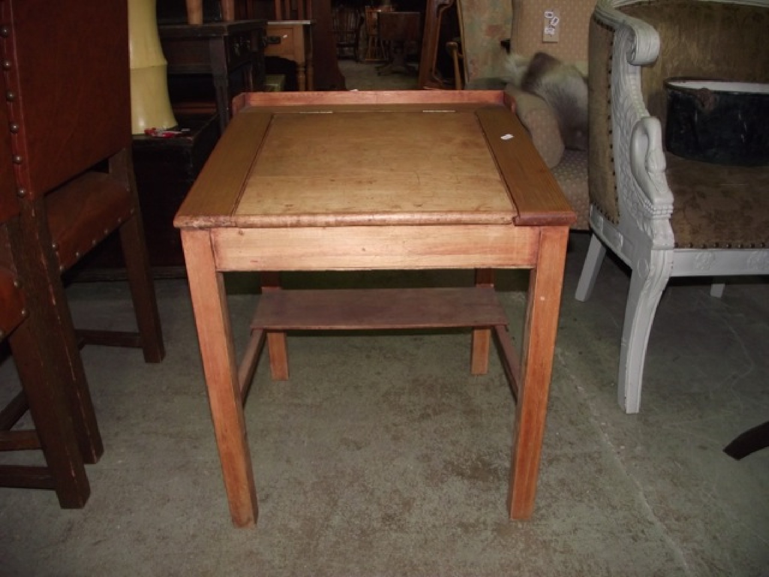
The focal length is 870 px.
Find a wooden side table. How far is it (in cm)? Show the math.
Pixel: (374, 229)
Endpoints: (184, 248), (565, 235)
Size in the image = sqrt((565 - 184)^2 + (248 - 235)^2) = 381 px
True size: about 61.0 cm
Distance from the camera = focal length * true size / size in the image = 870 * 61.0 / 381 = 139.3 cm
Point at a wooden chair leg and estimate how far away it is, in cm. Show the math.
Pixel: (56, 327)
Endpoints: (24, 204), (95, 461)
Size in the image = sqrt((95 - 24)^2 + (461 - 204)^2) = 267 px
True size: about 46.7 cm
Distance from the camera = focal length * true size / size in the image = 870 * 46.7 / 267 = 152.2 cm
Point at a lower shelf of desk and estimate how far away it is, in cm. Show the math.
Pixel: (378, 317)
Endpoints: (251, 324), (505, 319)
Size in the image = sqrt((505 - 251)^2 + (324 - 319)^2) = 254 px
True size: about 48.1 cm
Distance from the camera = focal length * true size / size in the image = 870 * 48.1 / 254 = 164.8 cm
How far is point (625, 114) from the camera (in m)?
1.691
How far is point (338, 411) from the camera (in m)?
1.822
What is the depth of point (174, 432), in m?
1.760
